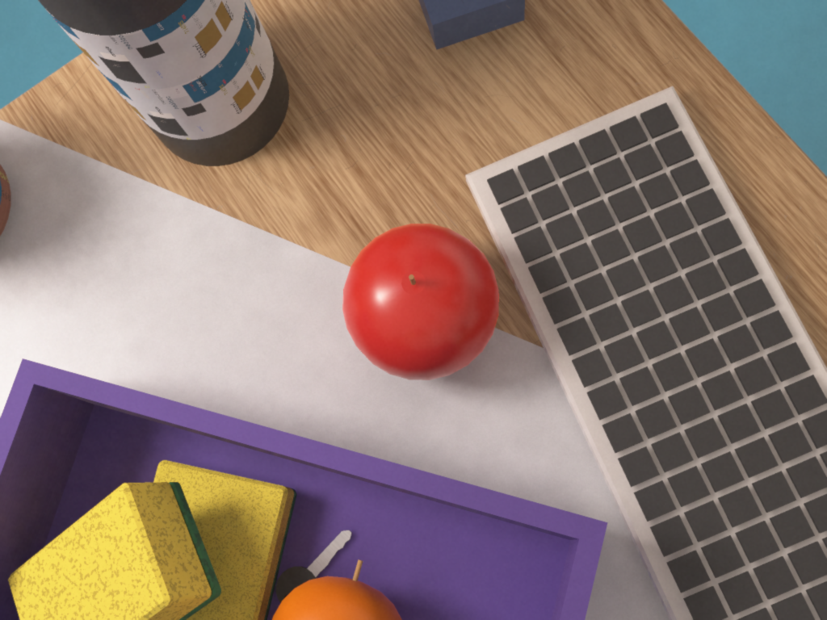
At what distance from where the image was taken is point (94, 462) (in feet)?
1.79

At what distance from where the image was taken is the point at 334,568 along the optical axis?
20.34 inches

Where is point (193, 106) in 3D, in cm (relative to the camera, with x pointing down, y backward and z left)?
(-10.8, -51.0, 11.7)

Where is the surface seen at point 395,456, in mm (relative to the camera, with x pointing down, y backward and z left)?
(81, -531, 10)

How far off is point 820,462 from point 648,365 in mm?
98

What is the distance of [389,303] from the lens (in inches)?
18.68

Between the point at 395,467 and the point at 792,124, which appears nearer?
the point at 395,467

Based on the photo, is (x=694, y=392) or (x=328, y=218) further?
(x=328, y=218)

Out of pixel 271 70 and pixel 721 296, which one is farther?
pixel 271 70

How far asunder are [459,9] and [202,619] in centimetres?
36.8

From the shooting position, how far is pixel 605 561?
0.51 meters

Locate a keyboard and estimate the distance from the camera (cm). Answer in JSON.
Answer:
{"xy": [673, 358], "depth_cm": 51.1}

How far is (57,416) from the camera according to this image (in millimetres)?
515

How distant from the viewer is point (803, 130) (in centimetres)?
140.1

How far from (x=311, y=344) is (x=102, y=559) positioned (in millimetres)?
164

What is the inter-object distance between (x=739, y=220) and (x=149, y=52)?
12.65 inches

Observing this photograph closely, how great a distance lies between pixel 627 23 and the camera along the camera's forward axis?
580 mm

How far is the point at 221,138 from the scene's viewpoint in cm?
55.1
